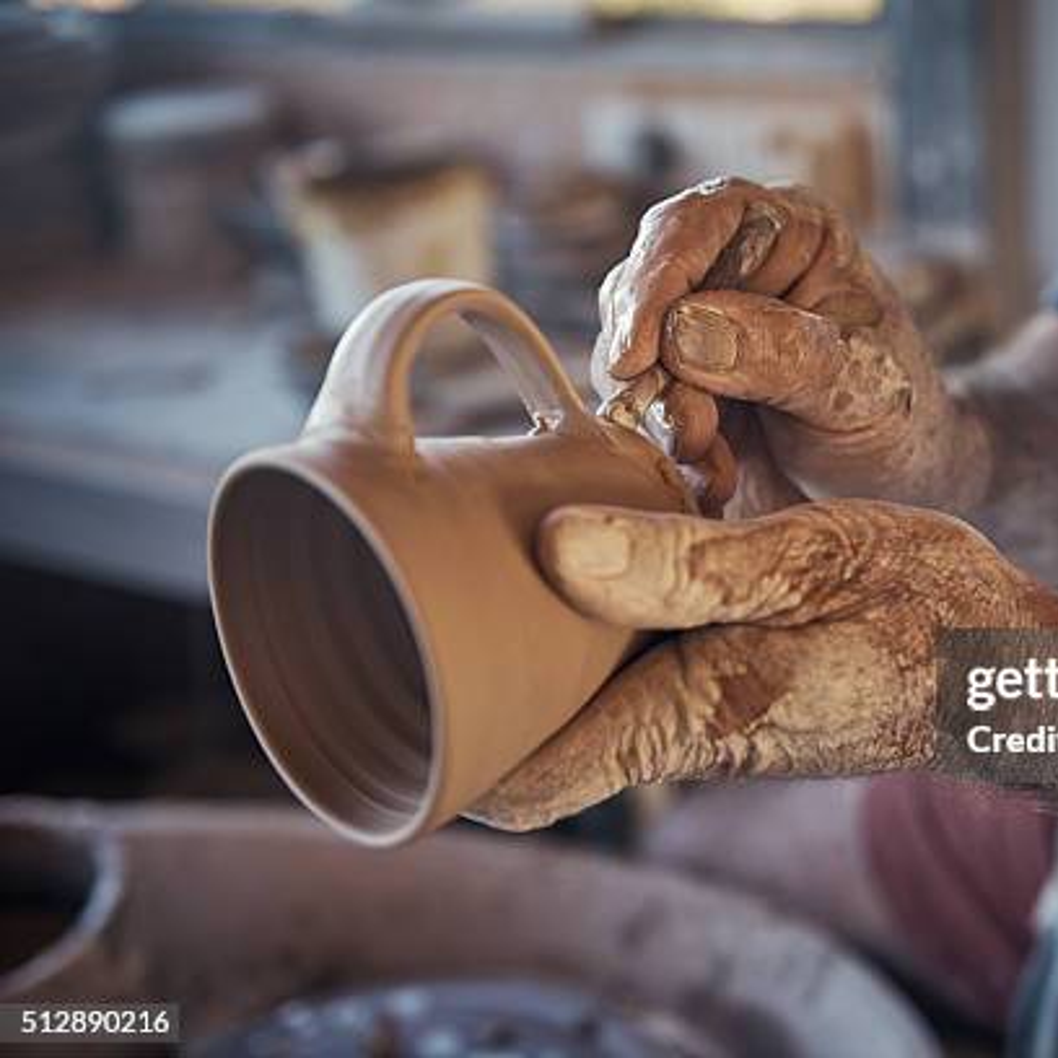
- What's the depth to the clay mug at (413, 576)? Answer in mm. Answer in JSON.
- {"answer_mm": 588}
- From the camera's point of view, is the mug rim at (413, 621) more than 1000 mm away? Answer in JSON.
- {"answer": false}
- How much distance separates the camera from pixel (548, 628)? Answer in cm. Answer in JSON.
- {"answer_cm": 60.8}
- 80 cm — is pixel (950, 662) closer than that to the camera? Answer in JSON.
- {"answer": true}
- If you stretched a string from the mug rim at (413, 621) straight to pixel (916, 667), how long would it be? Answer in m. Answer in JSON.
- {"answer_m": 0.115}
